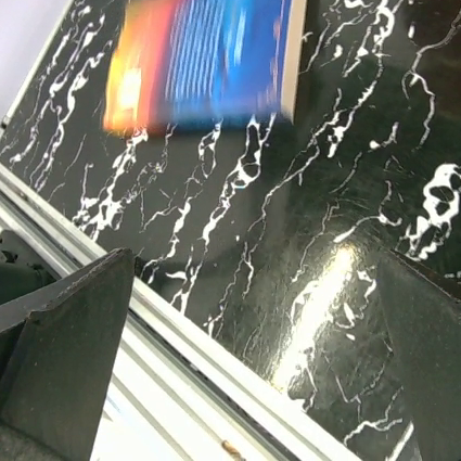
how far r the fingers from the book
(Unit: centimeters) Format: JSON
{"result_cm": 28.9}
